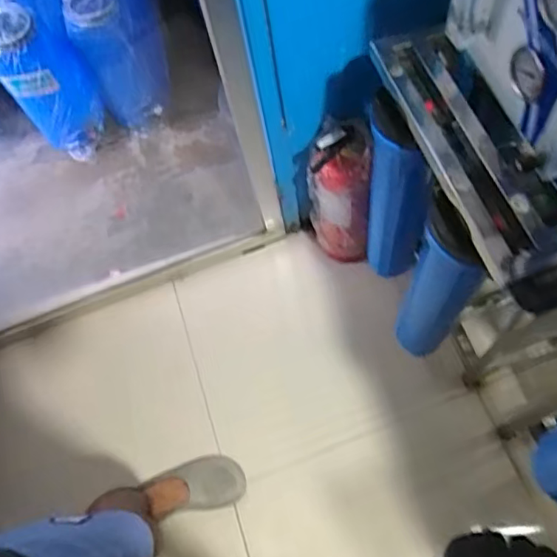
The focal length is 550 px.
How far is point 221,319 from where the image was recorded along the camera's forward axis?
138.3 cm

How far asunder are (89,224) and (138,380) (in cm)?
47.2

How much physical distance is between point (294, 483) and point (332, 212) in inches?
23.02

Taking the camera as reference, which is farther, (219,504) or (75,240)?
(75,240)

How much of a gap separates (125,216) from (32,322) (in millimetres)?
360

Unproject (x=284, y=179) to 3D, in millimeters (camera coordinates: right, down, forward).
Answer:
(13, -225, 1231)

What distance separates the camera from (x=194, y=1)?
1522 millimetres

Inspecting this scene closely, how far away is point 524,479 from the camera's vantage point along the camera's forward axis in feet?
3.807

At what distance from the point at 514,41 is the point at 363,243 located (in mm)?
659

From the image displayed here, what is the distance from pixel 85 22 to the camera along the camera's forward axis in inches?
51.16

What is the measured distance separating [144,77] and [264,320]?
719 mm

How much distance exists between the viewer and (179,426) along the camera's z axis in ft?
4.181

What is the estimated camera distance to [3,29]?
127.4 centimetres

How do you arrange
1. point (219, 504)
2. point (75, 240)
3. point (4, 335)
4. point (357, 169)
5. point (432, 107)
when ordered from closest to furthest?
1. point (432, 107)
2. point (357, 169)
3. point (219, 504)
4. point (4, 335)
5. point (75, 240)

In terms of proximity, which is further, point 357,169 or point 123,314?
point 123,314

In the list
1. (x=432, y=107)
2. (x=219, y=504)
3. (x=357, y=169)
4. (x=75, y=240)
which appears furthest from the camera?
(x=75, y=240)

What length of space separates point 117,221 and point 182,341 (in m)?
0.404

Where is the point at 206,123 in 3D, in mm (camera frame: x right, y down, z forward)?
(-212, -461, 1619)

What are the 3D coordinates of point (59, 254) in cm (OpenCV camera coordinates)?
(-58.3, -6.8, 152.2)

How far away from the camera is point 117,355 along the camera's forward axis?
133.6cm

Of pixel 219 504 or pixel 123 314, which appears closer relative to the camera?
pixel 219 504

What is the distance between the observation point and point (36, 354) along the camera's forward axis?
1307mm

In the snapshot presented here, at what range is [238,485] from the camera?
3.814ft
